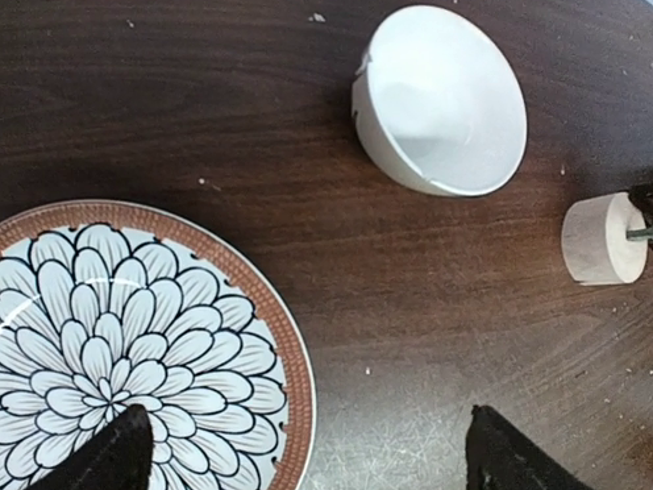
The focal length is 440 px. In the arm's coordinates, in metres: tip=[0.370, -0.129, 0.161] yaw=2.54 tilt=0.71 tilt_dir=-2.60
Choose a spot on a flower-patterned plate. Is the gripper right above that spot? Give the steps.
Flower-patterned plate: at (82, 310)
Where the gripper would land: (222, 358)
Error right in the image: about -0.074 m
Error up in the image: about 0.022 m
Image right, in the arm's axes = (cos(yaw), sin(yaw)) = (cos(2.54), sin(2.54)) = (-0.824, 0.566)
Image up, in the arm's axes = (-sin(yaw), cos(yaw)) = (-0.566, -0.824)
Move = error right * image right + error up * image up = -0.074 * (-0.824, 0.566) + 0.022 * (-0.566, -0.824) = (0.049, -0.060) m
Target = tip + move = (0.370, -0.129) + (0.049, -0.060) = (0.419, -0.189) m
Distance to move = sqrt(0.049^2 + (-0.060)^2) = 0.077 m
Lined up (within 0.02 m)? 0.077 >= 0.02, so no
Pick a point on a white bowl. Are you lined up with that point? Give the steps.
White bowl: at (440, 108)
Where the gripper would land: (222, 358)
Error right in the image: about 0.140 m
Error up in the image: about 0.158 m
Image right, in the arm's axes = (cos(yaw), sin(yaw)) = (cos(2.54), sin(2.54)) = (-0.824, 0.566)
Image up, in the arm's axes = (-sin(yaw), cos(yaw)) = (-0.566, -0.824)
Move = error right * image right + error up * image up = 0.140 * (-0.824, 0.566) + 0.158 * (-0.566, -0.824) = (-0.205, -0.051) m
Target = tip + move = (0.370, -0.129) + (-0.205, -0.051) = (0.165, -0.180) m
Distance to move = sqrt((-0.205)^2 + (-0.051)^2) = 0.211 m
Lined up (within 0.02 m)? 0.211 >= 0.02, so no
